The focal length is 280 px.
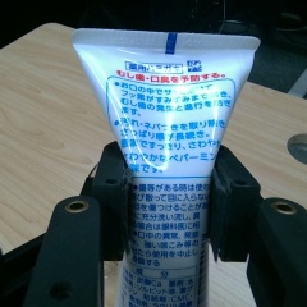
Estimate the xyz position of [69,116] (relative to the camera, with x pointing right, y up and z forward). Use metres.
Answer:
(-0.118, 0.051, 0.388)

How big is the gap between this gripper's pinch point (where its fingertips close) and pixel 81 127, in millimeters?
282

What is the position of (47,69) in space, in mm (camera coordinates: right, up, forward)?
(-181, 144, 469)

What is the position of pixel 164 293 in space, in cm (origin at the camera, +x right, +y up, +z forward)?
(0.3, -4.3, 8.6)

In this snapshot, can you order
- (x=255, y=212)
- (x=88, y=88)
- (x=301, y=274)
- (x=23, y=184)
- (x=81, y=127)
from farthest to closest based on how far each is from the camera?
(x=88, y=88) → (x=81, y=127) → (x=23, y=184) → (x=255, y=212) → (x=301, y=274)

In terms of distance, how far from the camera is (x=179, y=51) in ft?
0.283

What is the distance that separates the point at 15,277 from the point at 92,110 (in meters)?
0.346

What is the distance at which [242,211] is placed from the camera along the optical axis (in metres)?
0.078

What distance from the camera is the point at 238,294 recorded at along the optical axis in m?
0.235

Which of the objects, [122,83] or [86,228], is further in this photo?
[122,83]

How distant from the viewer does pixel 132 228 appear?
0.087 m

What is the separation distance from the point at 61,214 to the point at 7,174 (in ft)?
0.994

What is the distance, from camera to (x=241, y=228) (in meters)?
0.079

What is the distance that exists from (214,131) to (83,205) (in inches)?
1.74

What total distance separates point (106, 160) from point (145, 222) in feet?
0.074

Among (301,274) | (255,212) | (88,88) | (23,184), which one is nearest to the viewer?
(301,274)

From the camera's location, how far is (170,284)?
0.282ft

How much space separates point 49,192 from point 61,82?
0.683ft

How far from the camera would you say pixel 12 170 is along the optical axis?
0.332 metres

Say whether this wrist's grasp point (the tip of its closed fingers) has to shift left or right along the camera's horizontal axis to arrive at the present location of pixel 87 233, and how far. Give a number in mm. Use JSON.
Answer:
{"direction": "left", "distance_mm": 19}

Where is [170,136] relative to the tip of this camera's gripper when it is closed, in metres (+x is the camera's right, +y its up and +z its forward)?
(0.001, 0.012, -0.028)

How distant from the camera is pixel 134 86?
0.279 feet

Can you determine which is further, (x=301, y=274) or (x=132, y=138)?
(x=132, y=138)

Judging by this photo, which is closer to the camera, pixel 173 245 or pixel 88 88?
pixel 173 245

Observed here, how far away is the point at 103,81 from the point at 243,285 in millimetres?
224

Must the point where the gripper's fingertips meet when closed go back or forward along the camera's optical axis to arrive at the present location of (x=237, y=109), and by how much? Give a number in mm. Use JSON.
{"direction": "forward", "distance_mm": 265}

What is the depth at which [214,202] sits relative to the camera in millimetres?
87
